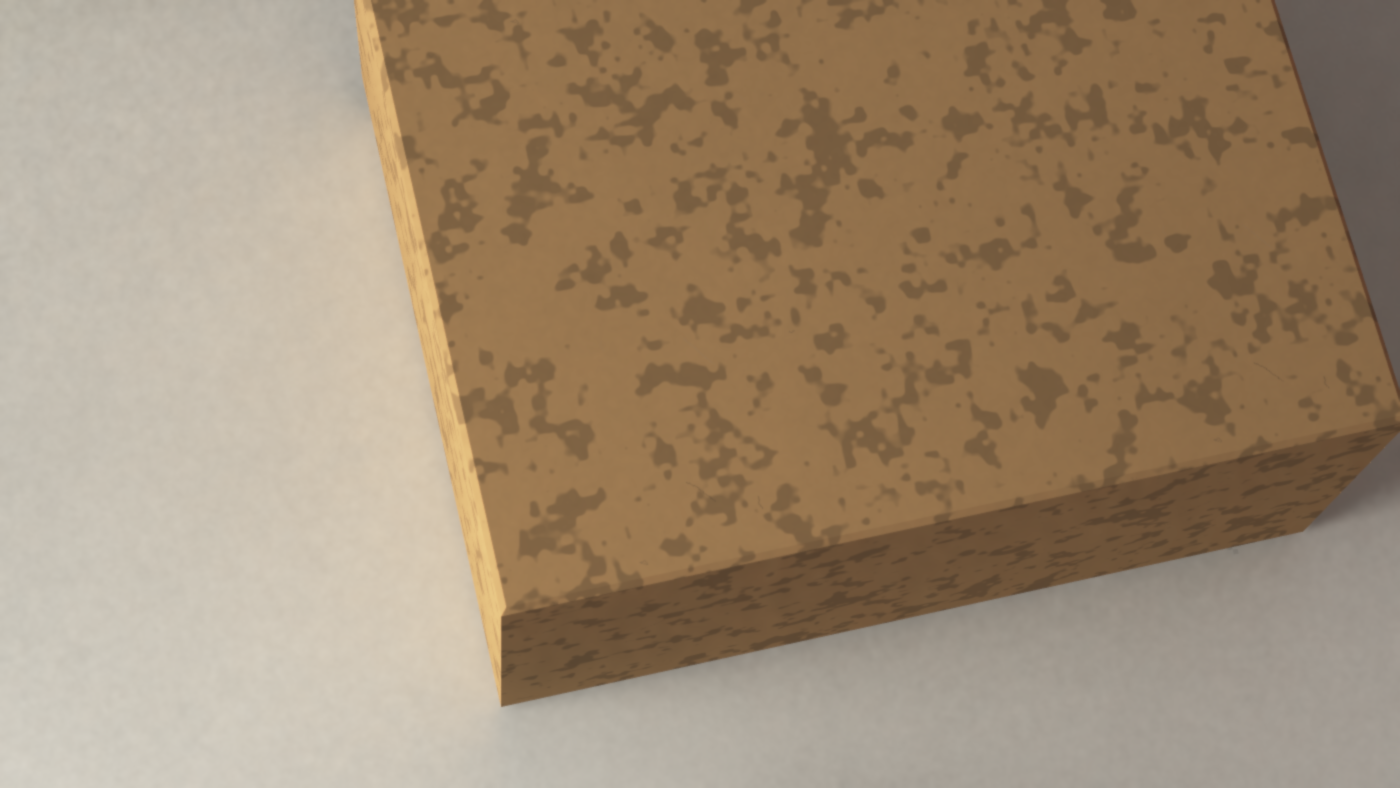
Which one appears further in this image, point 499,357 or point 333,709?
point 333,709

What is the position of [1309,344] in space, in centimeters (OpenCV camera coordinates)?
(7.7, -0.6, 37.4)

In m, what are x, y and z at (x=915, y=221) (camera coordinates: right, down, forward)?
(0.027, -0.022, 0.376)

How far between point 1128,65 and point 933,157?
0.029m

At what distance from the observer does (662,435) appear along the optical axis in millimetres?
365

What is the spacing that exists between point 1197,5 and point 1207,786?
108mm

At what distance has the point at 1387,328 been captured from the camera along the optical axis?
43.4 cm

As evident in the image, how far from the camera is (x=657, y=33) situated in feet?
1.252

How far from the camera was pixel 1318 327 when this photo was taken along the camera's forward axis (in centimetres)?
37.5

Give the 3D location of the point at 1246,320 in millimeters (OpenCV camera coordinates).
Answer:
(69, -9, 375)

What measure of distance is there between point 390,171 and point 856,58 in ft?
0.223

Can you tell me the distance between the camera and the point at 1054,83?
15.08 inches

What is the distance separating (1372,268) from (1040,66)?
0.261ft

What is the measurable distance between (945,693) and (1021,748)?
0.013 metres

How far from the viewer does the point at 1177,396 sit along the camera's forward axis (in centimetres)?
37.1

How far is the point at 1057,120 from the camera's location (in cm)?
38.1

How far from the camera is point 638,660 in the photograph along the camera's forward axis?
15.72 inches

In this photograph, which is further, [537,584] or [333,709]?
[333,709]

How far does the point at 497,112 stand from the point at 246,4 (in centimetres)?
7.7

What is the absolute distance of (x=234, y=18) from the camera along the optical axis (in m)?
0.437

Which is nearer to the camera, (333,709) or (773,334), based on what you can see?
(773,334)
